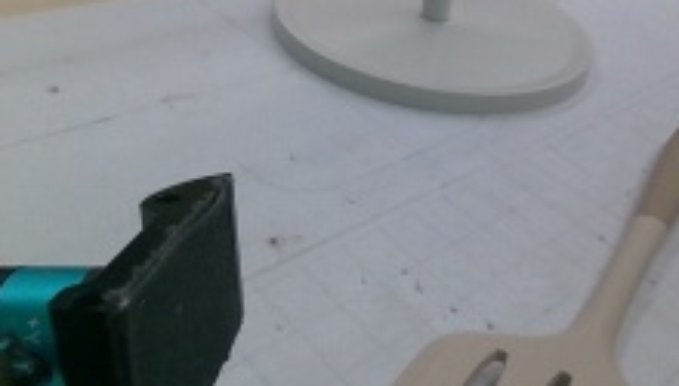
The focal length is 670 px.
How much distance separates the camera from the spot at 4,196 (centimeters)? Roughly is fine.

I'd say 28 cm.

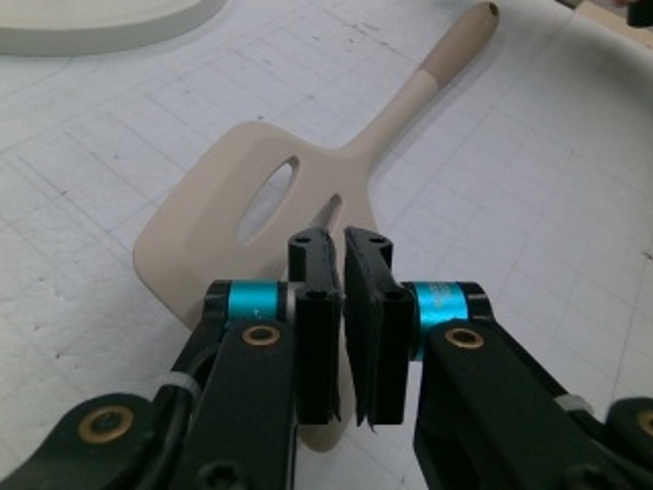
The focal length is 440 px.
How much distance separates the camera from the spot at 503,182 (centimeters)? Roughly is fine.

I'd say 22 cm.

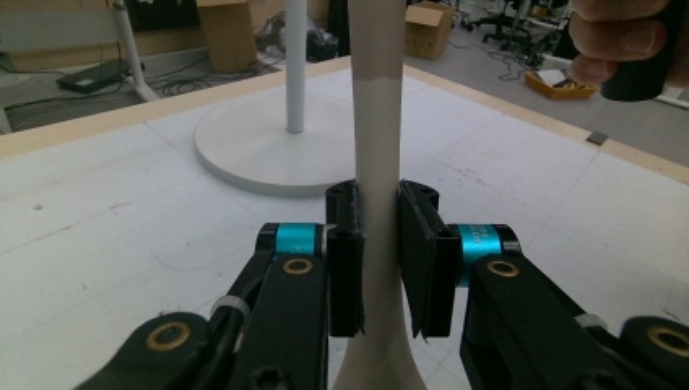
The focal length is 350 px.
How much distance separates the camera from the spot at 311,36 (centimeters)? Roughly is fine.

I'd say 245 cm.

